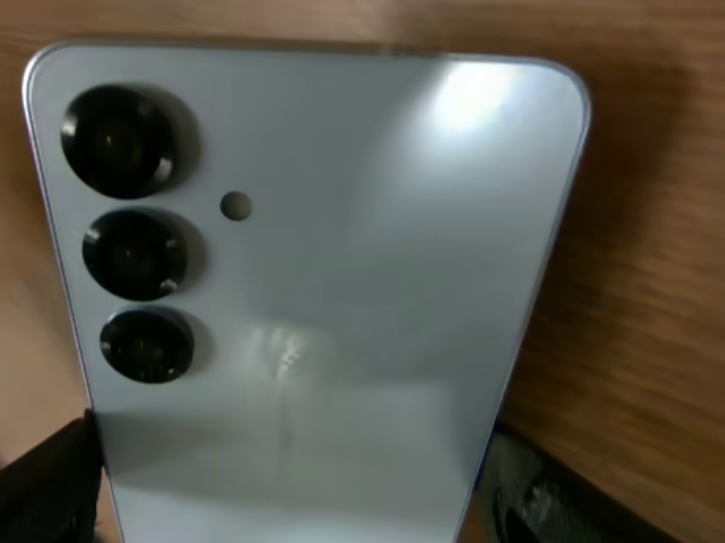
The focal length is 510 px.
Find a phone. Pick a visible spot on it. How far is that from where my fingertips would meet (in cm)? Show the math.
Where the fingertips would meet: pixel (291, 445), depth ≈ 9.5 cm
Phone: pixel (329, 259), depth ≈ 7.1 cm
Forward = object depth − fingertip depth = 7.1 − 9.5 = -2.4 cm
Right of the fingertips ≈ 0.5 cm
Down from the fingertips ≈ -3.5 cm
Straight-line distance = √(forward² + right² + down²) = √((-2.4)² + 0.5² + (-3.5)²) = 4.3 cm
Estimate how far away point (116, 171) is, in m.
0.065
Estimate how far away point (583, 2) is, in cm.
7.1
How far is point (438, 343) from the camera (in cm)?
7.6
